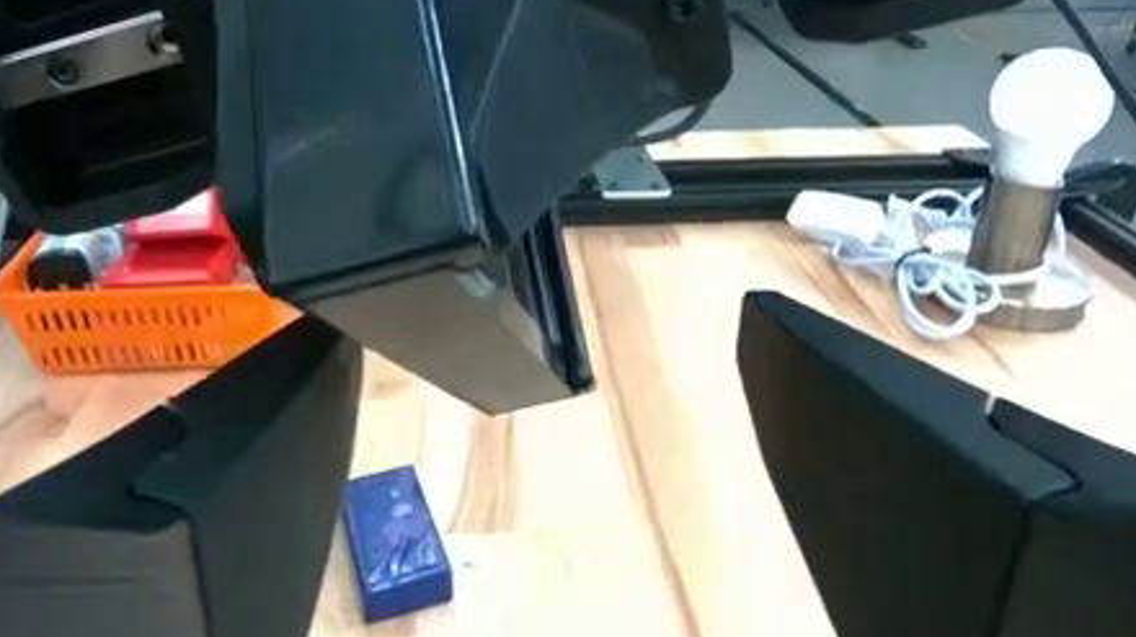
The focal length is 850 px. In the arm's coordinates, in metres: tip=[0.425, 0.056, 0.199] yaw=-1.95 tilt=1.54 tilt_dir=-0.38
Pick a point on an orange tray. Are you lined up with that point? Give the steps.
Orange tray: pixel (125, 328)
Spot straight below the gripper: (574, 348)
Gap right in the picture ≈ -0.218 m
Gap up in the picture ≈ 0.298 m
Picture right, in the arm's axes = (cos(yaw), sin(yaw)) = (cos(-1.95), sin(-1.95)) = (-0.370, -0.929)
Picture up, in the arm's axes = (-sin(yaw), cos(yaw)) = (0.929, -0.370)
Move = gap right · picture right + gap up · picture up = -0.218 · (-0.370, -0.929) + 0.298 · (0.929, -0.370) = (0.358, 0.092) m
Target = tip + move = (0.425, 0.056) + (0.358, 0.092) = (0.783, 0.148) m
Length of the move = √(0.358² + 0.092²) = 0.370 m
Lined up (within 0.02 m)? 0.370 ≥ 0.02, so no
